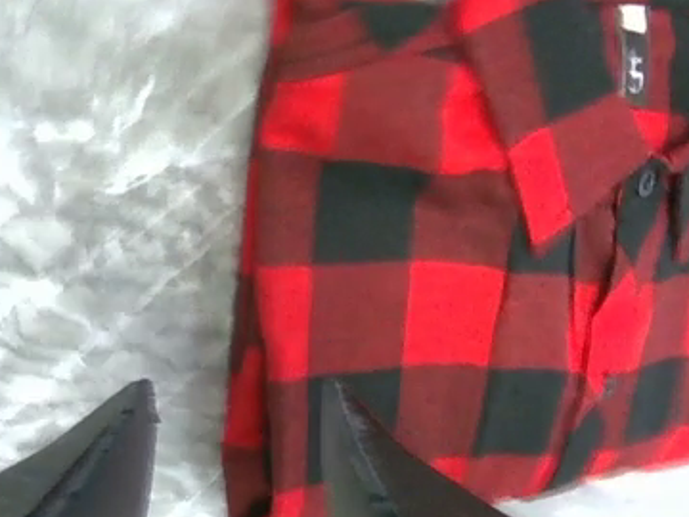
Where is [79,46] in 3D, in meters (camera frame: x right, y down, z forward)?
(-0.080, -0.064, 0.224)

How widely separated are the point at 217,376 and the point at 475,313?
9.8 centimetres

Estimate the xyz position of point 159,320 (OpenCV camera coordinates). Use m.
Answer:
(-0.064, 0.022, 0.256)

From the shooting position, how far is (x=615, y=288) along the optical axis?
30.6cm

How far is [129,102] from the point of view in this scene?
236 millimetres

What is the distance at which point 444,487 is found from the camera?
0.094m

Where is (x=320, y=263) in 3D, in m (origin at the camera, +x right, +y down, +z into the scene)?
(-0.008, 0.002, 0.249)

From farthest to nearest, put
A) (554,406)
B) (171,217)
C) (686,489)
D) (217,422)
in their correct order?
(686,489) > (554,406) > (217,422) > (171,217)

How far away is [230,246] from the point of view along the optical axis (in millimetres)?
265

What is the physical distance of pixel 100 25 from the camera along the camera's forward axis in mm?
226

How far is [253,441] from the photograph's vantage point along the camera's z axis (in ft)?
0.853

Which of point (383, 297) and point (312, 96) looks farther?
point (383, 297)

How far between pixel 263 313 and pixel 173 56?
8.7 cm

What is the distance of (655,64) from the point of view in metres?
0.305

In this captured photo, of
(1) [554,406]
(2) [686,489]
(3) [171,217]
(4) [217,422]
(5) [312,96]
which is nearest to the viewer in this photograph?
(5) [312,96]

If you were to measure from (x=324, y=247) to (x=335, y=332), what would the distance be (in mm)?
30

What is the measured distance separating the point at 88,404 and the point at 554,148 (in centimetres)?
18.2

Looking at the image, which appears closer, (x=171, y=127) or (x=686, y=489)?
(x=171, y=127)

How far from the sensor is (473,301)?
28.0cm

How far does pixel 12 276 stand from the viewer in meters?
0.227

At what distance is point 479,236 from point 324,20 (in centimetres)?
9.4

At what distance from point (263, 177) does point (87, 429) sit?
0.435 feet

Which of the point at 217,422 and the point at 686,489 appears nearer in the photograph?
the point at 217,422
